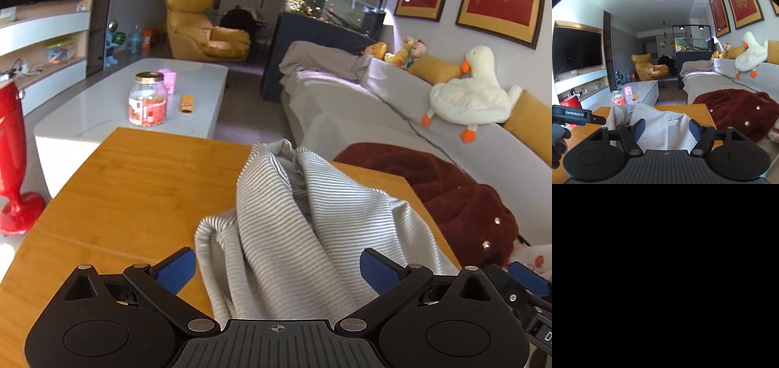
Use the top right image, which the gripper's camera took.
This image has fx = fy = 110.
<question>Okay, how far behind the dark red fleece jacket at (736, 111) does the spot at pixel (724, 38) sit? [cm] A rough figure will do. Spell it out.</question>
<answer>one hundred thirty-three centimetres</answer>
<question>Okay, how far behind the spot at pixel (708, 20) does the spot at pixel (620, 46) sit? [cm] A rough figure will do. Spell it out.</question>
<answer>one hundred thirty centimetres</answer>
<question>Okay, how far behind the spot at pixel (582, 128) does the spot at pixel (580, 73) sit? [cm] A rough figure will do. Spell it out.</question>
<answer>one hundred forty-one centimetres</answer>
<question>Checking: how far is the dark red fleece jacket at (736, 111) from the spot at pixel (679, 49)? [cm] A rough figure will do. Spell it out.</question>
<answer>two hundred twenty-eight centimetres</answer>
